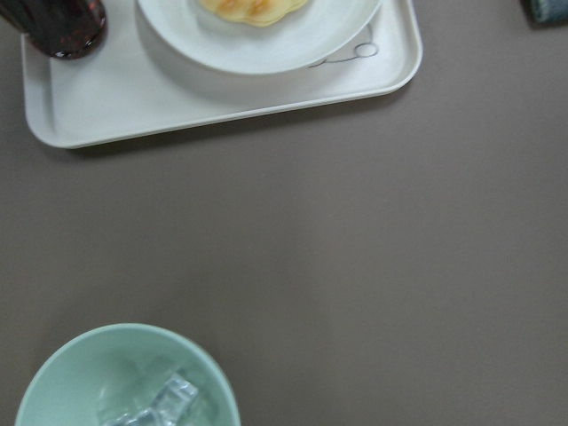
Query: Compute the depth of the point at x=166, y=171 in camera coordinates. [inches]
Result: 12.4 in
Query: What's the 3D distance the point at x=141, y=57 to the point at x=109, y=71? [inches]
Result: 1.1 in
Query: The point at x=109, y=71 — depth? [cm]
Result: 32.8 cm
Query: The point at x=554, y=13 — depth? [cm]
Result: 30.8 cm
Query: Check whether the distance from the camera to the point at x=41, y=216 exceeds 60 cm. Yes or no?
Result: no
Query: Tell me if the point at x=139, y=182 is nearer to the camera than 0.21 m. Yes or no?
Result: no
